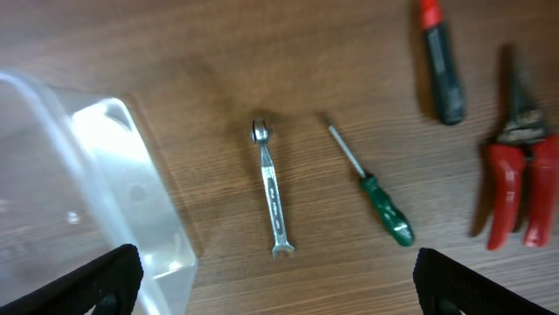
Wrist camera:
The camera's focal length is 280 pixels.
**Suppose a robot must pull the black-and-red screwdriver at x=449, y=101, not push it, so it ends up further off-centre in the image. Which side of the black-and-red screwdriver at x=449, y=101 should the gripper hold, left or right?**
Right

**If the gripper was sweeping rightward in the camera view to line up with the black-and-red screwdriver at x=449, y=101 and stopped now, which describes its error, stopped short or overshot?**
Stopped short

